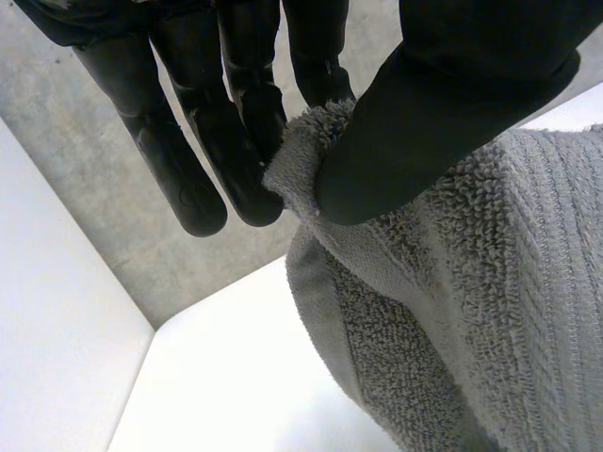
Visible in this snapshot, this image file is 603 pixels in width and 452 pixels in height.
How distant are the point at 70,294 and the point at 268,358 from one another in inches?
12.28

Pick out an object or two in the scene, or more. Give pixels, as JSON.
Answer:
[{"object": "towel", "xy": [452, 310]}]

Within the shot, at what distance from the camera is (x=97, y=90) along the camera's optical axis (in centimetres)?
60.3

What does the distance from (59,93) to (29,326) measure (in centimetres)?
38.1

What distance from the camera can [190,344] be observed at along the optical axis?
0.56m

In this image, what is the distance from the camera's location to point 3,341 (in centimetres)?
38.5

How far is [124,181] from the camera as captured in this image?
64.4 centimetres

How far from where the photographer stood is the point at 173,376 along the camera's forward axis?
19.66 inches

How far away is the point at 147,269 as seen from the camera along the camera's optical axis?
68.8 cm

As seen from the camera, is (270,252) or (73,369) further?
(270,252)

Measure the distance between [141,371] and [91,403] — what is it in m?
0.12

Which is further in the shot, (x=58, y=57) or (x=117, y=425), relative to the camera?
(x=58, y=57)

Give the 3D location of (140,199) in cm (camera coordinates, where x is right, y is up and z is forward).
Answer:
(-28.7, 5.3, 65.6)

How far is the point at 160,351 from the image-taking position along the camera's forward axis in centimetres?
59.2

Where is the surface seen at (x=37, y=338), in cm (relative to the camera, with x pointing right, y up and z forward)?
(-31.0, -12.8, 42.8)

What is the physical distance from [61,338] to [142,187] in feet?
0.93

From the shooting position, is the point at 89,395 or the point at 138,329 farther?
the point at 138,329

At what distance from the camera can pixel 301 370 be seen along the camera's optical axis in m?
0.38
